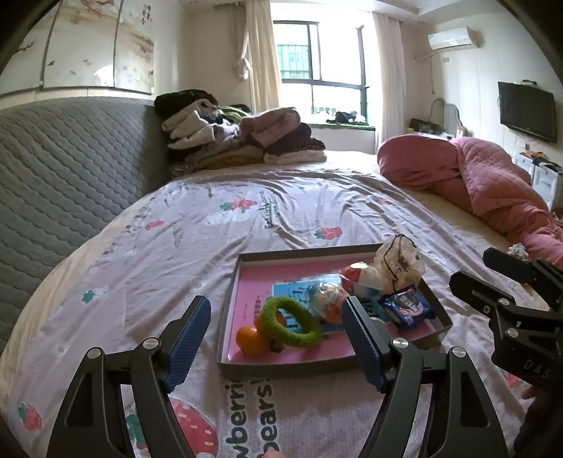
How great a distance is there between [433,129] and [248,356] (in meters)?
3.461

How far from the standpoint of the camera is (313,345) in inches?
8.98

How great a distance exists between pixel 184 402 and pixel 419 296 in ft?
1.088

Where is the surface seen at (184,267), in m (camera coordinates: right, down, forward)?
(-0.185, 0.050, 0.398)

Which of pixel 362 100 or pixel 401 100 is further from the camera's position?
pixel 362 100

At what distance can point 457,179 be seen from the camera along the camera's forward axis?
0.608 metres

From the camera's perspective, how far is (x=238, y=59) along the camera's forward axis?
75.39 inches

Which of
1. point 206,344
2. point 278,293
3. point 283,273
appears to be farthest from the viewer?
point 283,273

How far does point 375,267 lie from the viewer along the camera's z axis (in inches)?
12.77

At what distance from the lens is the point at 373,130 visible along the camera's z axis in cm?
255.0

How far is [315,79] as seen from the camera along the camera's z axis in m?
2.684

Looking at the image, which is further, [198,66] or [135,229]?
[198,66]

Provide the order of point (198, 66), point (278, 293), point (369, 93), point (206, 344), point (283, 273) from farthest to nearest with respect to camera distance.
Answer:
1. point (369, 93)
2. point (198, 66)
3. point (283, 273)
4. point (278, 293)
5. point (206, 344)

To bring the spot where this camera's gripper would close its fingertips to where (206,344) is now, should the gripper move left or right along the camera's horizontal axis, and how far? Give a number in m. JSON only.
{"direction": "left", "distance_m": 0.095}

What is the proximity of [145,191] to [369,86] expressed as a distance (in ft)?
11.439

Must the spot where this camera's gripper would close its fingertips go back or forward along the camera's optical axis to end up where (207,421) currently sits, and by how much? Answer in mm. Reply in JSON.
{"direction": "forward", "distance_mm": 30}

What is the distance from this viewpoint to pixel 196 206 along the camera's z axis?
25.80 inches

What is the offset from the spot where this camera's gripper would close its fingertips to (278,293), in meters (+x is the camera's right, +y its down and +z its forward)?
(0.001, 0.047, 0.208)

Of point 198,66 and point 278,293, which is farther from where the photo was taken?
point 198,66

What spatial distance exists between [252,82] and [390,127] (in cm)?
186.6

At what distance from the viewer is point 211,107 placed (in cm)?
118.7

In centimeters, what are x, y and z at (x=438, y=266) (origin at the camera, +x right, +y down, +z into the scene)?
(31.4, 4.9, 33.9)

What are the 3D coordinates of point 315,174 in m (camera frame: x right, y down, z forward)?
(0.156, -0.275, 0.859)

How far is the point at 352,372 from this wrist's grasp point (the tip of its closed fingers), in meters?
0.165

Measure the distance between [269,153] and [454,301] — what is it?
3.812 ft

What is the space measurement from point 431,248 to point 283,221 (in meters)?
0.368

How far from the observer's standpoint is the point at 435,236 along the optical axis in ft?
1.478
